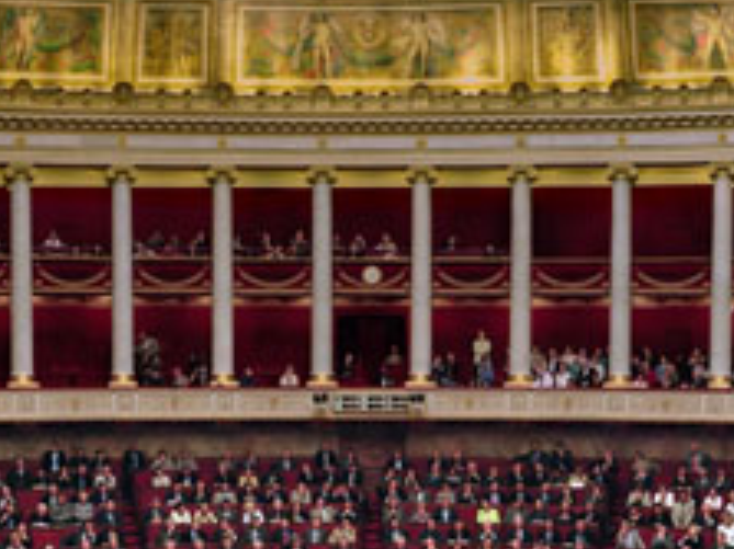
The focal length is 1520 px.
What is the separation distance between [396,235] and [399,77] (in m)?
4.57

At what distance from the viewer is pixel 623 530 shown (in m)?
22.6

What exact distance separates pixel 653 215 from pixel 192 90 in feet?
34.3

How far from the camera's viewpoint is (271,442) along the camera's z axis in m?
29.6

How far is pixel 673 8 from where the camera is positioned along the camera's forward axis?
30.0m

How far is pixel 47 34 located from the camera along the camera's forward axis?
30144 mm

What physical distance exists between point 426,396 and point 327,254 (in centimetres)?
350

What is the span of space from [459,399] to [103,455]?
22.7 ft

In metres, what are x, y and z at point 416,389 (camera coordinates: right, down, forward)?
(0.97, 2.27, 29.65)

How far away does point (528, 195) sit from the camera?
101 feet

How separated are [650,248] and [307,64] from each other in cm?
871

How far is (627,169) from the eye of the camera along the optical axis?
2979cm

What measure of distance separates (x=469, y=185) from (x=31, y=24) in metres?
9.28

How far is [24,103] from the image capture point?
29.5 meters

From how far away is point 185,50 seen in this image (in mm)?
30669

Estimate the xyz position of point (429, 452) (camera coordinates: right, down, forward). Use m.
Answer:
(1.23, 3.51, 29.67)

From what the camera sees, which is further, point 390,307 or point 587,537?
point 390,307

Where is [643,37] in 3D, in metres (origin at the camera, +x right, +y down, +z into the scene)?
(5.41, -4.59, 30.22)

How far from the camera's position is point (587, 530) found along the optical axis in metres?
22.3

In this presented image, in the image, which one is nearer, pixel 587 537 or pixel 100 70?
pixel 587 537
